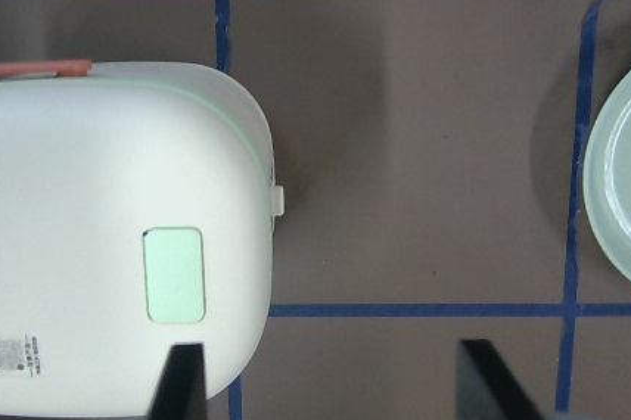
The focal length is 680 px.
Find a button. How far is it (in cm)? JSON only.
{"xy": [173, 248], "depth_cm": 29.7}
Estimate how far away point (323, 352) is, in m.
0.506
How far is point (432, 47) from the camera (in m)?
0.460
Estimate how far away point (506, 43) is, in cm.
45.7
